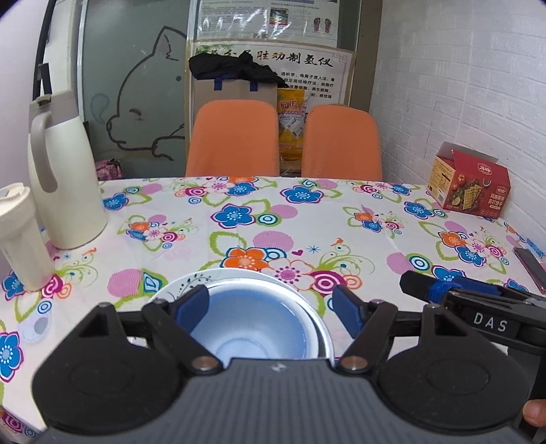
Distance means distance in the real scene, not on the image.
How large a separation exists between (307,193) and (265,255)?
0.235m

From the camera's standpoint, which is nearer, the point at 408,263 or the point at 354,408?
the point at 354,408

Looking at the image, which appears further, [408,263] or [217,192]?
[217,192]

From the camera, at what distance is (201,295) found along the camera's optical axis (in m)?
0.125

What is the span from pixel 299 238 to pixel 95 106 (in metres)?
1.650

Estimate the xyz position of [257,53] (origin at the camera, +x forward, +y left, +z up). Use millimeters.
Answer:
(1163, 138, 959)

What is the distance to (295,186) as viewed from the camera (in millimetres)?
579

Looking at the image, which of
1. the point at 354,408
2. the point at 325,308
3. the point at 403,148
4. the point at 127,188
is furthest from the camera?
the point at 403,148

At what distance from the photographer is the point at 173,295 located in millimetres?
241

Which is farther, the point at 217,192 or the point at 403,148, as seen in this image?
the point at 403,148

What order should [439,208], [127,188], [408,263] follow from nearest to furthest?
[408,263], [127,188], [439,208]

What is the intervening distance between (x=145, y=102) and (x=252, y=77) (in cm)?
71.1

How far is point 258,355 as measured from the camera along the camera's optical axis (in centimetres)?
21.0

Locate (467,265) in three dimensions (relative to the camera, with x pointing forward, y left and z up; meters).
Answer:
(0.378, -0.346, -0.071)

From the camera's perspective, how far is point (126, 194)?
496 millimetres

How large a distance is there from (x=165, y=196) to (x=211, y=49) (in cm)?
111.0

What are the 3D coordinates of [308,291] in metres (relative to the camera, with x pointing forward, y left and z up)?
(0.319, -0.034, -0.082)

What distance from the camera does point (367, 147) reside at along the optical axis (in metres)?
1.050

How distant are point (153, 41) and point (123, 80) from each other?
0.997ft

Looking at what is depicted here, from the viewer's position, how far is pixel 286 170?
1244 mm

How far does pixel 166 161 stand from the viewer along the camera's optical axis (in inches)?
58.12

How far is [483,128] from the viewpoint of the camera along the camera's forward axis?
1.947 ft

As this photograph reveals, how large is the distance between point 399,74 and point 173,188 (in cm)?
119.0
